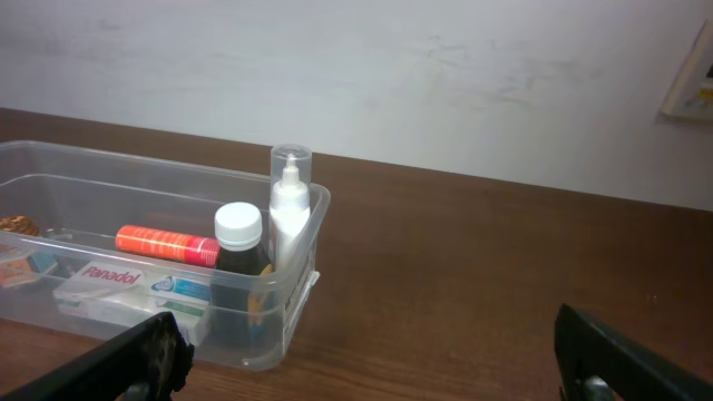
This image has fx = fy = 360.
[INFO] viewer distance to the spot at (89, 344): 27.5 centimeters
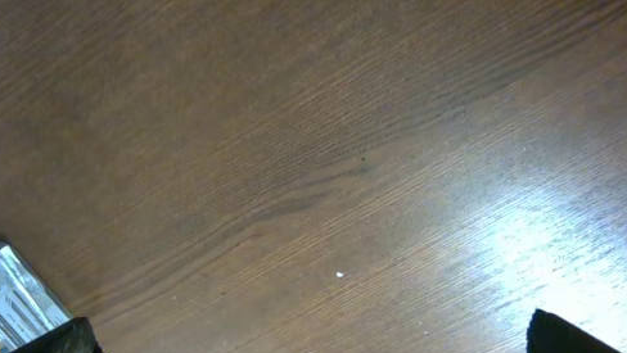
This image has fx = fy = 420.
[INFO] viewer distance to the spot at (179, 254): 31.4 centimeters
